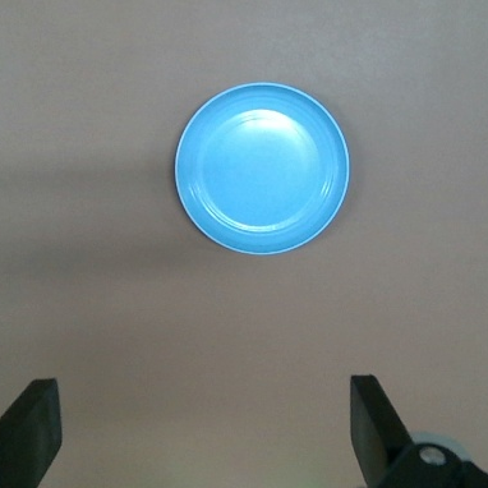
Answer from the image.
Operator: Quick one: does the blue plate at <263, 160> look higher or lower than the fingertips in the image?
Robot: higher
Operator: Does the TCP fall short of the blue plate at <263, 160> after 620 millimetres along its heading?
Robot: no
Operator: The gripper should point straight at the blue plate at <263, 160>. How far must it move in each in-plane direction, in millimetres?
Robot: right by 43 millimetres / up by 62 millimetres
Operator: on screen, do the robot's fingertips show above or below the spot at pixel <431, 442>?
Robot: above
